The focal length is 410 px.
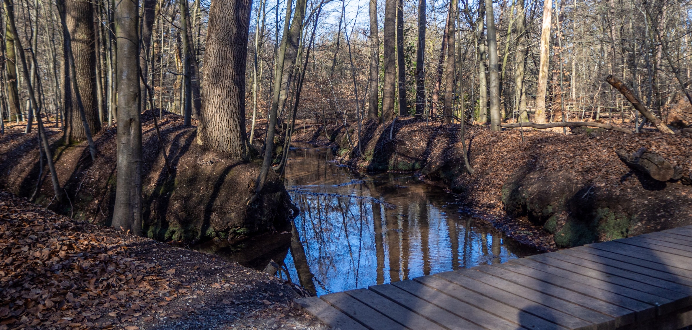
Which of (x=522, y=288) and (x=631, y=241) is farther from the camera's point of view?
(x=631, y=241)

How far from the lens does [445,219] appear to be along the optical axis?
10.8 m

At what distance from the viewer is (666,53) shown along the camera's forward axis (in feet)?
35.4

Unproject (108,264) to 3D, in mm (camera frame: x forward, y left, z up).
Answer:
(4855, 2841, -1191)

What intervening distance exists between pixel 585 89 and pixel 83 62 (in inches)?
992

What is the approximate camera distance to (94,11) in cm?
1262

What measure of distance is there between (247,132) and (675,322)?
2581 centimetres

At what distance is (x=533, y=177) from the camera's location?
1057 cm

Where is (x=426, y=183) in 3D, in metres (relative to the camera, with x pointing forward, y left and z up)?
(16.22, -3.21, -0.73)

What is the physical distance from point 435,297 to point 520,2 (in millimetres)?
19826

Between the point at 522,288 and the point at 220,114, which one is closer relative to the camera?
the point at 522,288

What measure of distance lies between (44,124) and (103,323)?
1676cm

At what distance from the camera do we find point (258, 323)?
3658 millimetres

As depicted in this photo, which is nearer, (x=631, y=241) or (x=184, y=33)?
(x=631, y=241)

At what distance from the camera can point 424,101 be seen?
2455cm

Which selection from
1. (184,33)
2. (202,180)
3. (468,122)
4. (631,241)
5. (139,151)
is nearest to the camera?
(631,241)

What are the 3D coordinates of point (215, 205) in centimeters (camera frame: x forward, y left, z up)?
(991, 317, -98)

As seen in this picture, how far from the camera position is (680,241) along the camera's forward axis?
5.13 m

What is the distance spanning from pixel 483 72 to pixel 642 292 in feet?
59.6

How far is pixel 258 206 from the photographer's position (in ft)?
34.0

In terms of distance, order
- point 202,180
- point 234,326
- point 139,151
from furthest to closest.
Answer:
point 202,180 > point 139,151 > point 234,326

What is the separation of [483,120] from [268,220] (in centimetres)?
1700

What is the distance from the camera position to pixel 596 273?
163 inches
